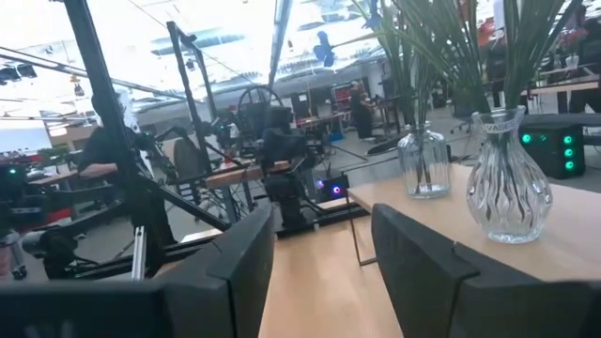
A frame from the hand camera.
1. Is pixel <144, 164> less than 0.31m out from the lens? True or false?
False.
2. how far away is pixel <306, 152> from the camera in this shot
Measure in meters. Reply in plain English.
The depth is 0.641m.
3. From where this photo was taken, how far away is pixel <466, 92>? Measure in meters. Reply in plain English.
I'd estimate 0.260m.
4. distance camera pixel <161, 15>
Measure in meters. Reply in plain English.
4.028m, roughly.
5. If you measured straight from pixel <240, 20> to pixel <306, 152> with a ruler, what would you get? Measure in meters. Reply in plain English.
It's about 4.210m.
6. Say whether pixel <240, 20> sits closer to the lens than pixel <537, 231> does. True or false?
False.
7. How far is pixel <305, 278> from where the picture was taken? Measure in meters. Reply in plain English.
That's 0.545m.
